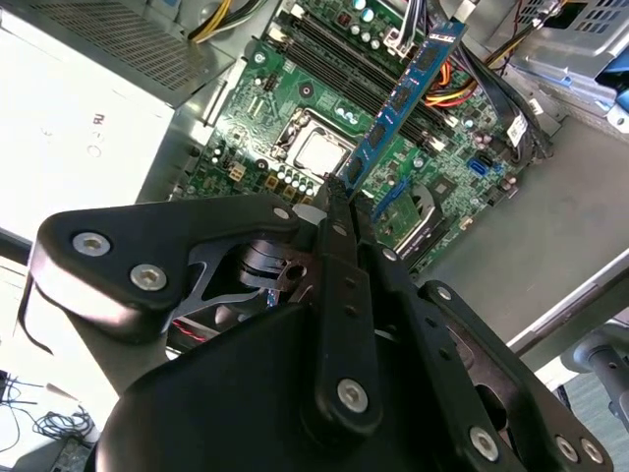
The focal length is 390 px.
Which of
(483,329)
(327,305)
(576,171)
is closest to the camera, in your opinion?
(327,305)

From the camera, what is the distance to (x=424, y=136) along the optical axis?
319 mm

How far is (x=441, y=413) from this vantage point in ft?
0.220

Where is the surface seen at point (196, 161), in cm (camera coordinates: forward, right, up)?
(35.2, -10.5, 6.5)

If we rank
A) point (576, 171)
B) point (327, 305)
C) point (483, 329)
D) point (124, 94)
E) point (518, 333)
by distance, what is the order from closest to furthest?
point (327, 305) → point (483, 329) → point (124, 94) → point (518, 333) → point (576, 171)

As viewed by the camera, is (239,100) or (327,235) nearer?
(327,235)

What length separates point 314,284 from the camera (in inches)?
3.67

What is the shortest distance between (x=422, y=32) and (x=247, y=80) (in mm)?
134

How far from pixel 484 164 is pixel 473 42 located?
0.319 feet

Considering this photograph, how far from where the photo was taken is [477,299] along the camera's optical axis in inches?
12.55

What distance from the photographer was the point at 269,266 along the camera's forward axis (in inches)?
4.43

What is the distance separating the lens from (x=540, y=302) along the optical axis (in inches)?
9.96

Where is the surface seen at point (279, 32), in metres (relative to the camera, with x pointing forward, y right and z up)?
(0.273, -0.023, 0.142)

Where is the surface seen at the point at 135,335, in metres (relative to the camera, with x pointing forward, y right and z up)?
(0.069, -0.032, -0.018)

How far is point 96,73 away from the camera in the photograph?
17.1cm

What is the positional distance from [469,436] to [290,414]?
0.030m

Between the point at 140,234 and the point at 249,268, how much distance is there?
0.123 feet

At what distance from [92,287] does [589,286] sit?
24.6 cm

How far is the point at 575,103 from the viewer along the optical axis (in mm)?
242

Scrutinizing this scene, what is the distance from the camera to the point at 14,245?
0.718 feet

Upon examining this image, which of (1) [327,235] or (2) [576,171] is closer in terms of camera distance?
(1) [327,235]

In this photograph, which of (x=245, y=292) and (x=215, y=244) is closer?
(x=215, y=244)

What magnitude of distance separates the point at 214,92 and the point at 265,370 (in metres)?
0.290
